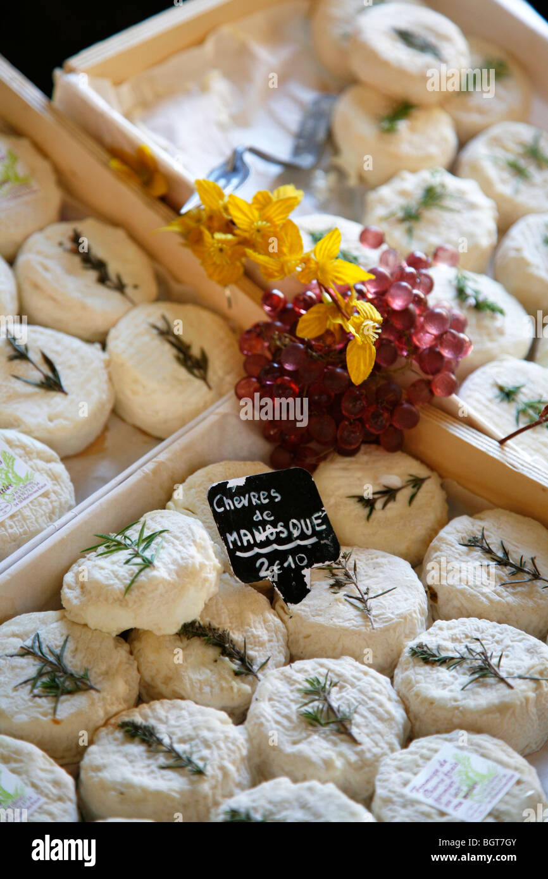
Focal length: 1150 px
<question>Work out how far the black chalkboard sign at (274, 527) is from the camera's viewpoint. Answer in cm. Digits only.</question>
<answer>48.5</answer>
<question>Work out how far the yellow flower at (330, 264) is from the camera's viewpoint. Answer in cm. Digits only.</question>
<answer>50.4</answer>
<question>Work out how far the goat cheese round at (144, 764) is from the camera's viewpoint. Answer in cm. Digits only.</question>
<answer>41.8</answer>
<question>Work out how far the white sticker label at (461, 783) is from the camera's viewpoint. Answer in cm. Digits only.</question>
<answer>41.2</answer>
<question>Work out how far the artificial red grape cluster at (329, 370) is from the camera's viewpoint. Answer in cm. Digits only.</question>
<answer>50.9</answer>
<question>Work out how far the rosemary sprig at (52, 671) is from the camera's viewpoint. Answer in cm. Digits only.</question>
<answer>43.8</answer>
